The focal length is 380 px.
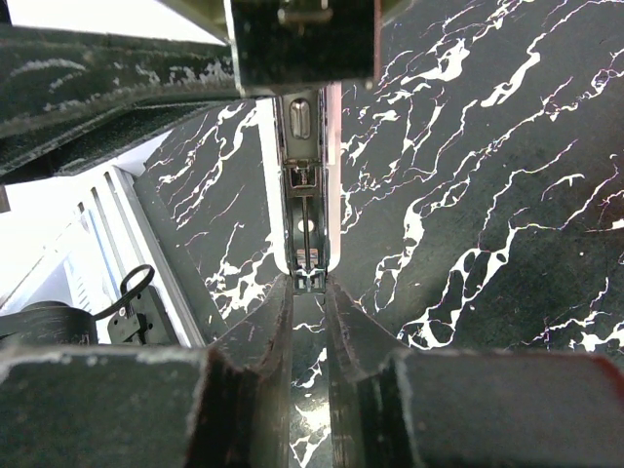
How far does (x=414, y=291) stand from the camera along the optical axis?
268 millimetres

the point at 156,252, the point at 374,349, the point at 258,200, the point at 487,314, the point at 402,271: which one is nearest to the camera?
the point at 374,349

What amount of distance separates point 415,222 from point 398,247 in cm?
2.2

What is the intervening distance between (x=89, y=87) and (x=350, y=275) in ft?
0.82

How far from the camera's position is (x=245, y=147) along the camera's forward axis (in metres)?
0.40

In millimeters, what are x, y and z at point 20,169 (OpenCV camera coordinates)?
(-69, -16, 88)

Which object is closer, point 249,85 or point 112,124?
point 249,85

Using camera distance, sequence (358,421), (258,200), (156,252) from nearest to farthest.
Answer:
(358,421) < (258,200) < (156,252)

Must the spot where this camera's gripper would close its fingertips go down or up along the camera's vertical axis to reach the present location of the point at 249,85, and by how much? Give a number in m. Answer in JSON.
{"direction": "up", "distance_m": 0.047}

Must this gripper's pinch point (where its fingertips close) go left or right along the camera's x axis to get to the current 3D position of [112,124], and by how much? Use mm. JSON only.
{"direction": "left", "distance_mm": 48}

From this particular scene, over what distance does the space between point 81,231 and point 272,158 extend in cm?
48.2

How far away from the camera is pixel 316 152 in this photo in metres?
0.12

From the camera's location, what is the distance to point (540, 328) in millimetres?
225

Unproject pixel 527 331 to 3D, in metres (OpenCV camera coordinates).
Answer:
(0.127, 0.056, 0.227)

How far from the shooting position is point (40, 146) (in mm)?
71

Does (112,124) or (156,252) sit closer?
(112,124)

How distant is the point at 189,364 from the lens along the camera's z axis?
1.45 inches

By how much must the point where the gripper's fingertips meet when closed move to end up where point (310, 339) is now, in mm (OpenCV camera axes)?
(-2, 59, 146)

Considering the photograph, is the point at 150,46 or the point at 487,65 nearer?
the point at 150,46

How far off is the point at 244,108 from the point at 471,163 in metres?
0.25

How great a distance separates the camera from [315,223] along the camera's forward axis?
136mm

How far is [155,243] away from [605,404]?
1.483ft

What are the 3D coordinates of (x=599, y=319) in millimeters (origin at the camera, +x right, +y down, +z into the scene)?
(159, 46, 212)

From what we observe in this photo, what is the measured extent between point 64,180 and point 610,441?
0.60 meters

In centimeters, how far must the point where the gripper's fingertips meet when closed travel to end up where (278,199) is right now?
4.0

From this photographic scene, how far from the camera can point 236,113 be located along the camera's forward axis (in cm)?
42.1

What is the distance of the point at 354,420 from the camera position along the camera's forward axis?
6.2 cm
